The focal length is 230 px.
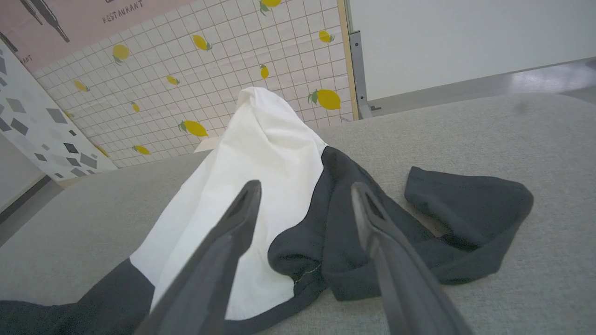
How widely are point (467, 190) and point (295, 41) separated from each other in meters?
0.712

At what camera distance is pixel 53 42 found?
0.807 meters

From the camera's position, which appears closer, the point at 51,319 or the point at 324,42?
the point at 51,319

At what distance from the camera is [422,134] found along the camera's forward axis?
0.308 metres

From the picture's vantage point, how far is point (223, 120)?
3.170 feet

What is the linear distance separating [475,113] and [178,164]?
49.9cm

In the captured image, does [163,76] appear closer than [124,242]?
No

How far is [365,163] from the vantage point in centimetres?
29.0

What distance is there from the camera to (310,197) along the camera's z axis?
0.250 meters

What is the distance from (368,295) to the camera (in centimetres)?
16.7

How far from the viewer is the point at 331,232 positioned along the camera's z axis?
209mm

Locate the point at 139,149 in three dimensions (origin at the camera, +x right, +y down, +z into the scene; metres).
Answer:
(-0.781, -0.082, 1.116)

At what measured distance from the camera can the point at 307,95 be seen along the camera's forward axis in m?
0.865

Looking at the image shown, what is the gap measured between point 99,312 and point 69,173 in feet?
5.128

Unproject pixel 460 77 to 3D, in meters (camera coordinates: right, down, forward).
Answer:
(0.675, -0.372, 0.937)

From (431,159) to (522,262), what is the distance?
0.424 feet

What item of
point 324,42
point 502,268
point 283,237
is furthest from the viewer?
point 324,42

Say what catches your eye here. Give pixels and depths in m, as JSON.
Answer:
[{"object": "black hem", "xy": [302, 261], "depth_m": 0.203}]
